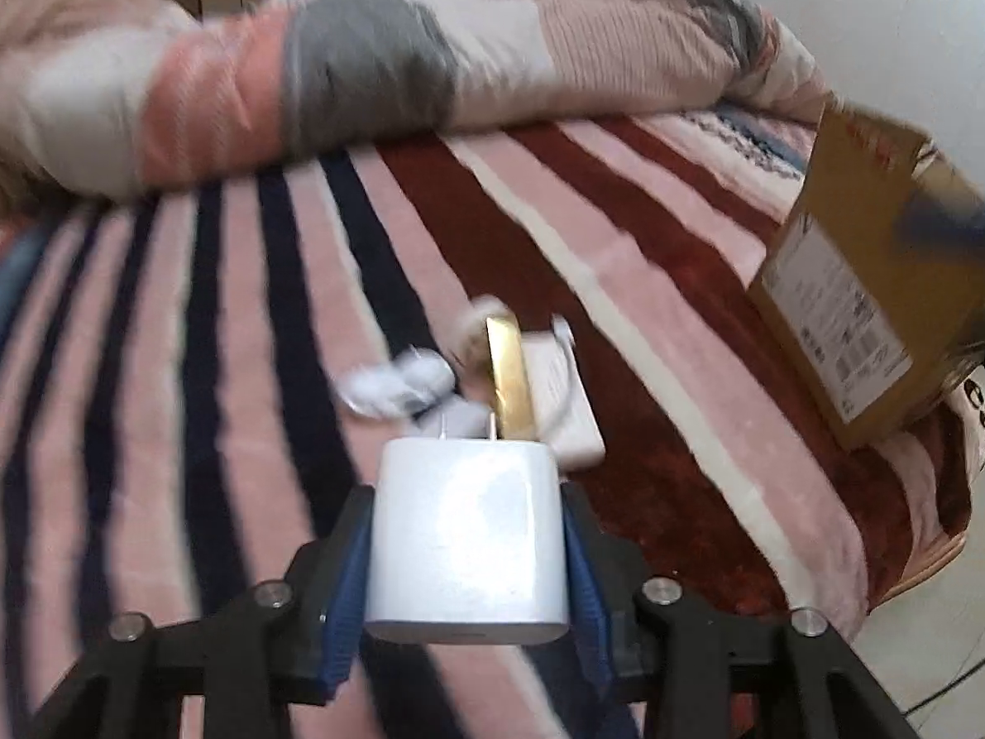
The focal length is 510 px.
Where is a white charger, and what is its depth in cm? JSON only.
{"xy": [467, 542], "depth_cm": 9.8}
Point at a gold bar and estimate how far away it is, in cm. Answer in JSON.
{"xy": [509, 376], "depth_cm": 27.6}
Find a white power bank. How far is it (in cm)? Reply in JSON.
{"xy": [562, 405], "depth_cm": 27.5}
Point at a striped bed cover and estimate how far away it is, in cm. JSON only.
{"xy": [155, 385], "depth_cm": 28.4}
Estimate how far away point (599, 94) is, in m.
0.591
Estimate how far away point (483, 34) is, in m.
0.509
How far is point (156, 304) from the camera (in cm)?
33.8
